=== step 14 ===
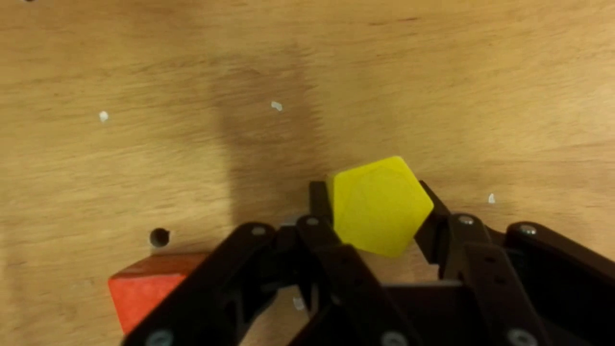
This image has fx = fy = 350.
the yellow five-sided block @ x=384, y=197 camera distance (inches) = 5.6
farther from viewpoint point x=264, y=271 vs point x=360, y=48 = point x=360, y=48
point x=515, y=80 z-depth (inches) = 7.1
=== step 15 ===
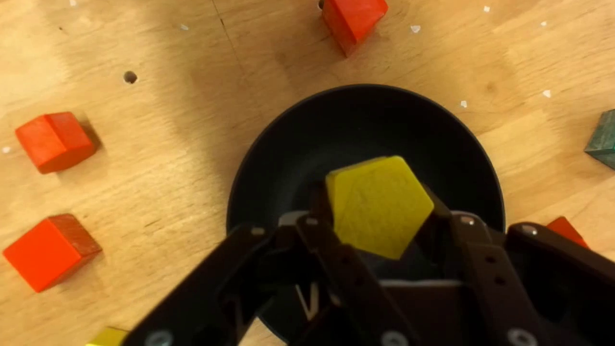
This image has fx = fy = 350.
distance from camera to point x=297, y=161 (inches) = 10.0
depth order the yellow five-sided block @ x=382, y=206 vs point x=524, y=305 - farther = yellow five-sided block @ x=382, y=206
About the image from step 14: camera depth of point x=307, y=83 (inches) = 6.9
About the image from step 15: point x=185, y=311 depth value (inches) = 3.3
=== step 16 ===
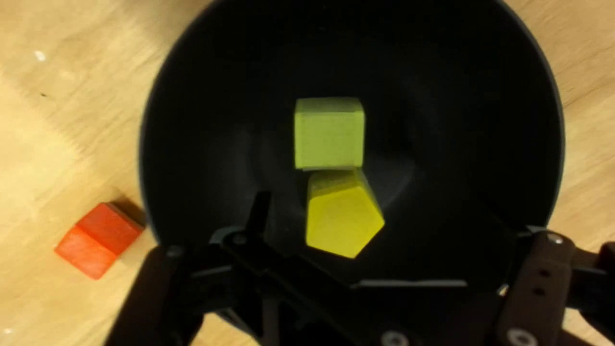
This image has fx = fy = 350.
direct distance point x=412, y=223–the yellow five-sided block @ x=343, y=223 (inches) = 2.6
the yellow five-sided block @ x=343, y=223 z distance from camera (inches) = 6.2
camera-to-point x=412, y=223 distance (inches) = 8.1
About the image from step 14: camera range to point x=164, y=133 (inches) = 6.8
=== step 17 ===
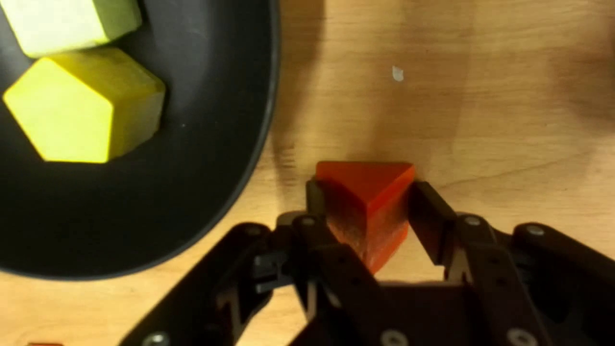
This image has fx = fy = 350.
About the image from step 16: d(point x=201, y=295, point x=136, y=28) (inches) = 6.0
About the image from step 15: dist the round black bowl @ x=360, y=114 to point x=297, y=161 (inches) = 2.2
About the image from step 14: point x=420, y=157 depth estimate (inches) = 7.0
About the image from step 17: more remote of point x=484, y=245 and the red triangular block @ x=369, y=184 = red triangular block @ x=369, y=184
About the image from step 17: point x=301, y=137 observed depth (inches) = 6.5
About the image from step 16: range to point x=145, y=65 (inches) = 7.7
